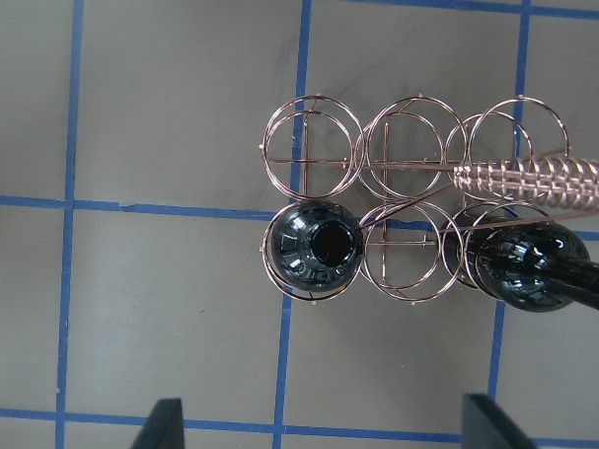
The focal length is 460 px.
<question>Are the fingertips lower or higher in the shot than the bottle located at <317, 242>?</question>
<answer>lower</answer>
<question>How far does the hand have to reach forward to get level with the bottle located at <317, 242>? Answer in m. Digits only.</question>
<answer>0.092</answer>
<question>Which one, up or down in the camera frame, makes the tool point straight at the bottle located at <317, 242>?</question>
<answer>up</answer>
